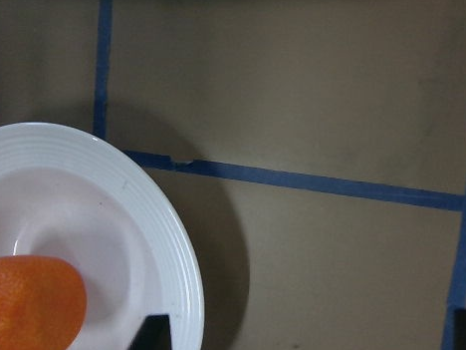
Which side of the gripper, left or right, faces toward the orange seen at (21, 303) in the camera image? left
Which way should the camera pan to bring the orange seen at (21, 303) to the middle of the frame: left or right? left
